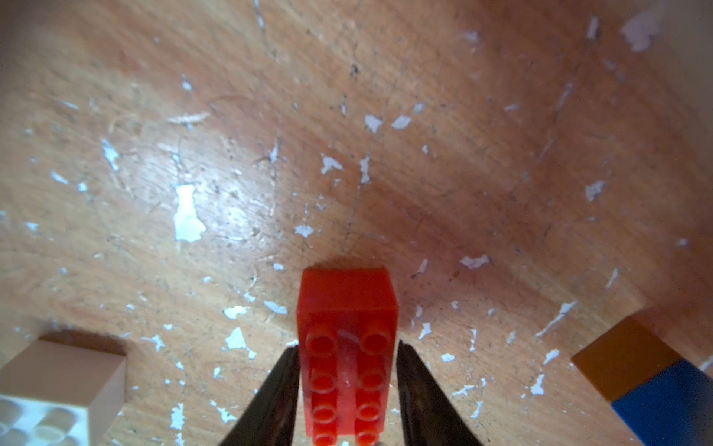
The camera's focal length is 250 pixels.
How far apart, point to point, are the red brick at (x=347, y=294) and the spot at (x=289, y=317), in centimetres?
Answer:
3.4 centimetres
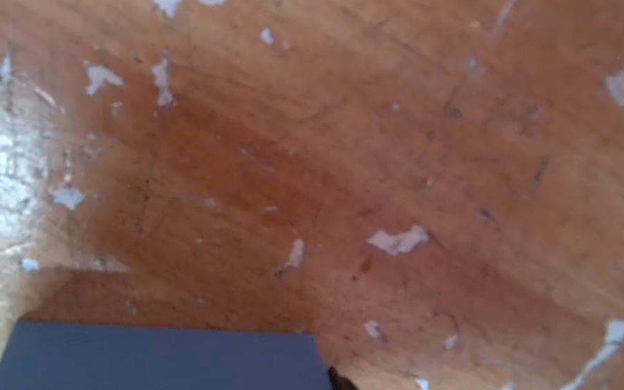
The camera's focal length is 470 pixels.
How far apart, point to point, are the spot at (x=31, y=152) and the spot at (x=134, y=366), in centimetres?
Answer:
4.2 centimetres
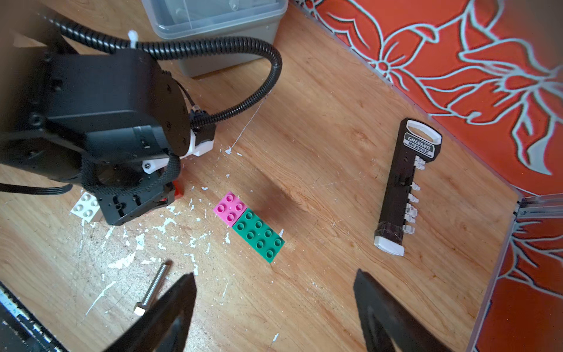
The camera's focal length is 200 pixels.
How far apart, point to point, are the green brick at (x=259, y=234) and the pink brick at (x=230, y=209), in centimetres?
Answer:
4.8 centimetres
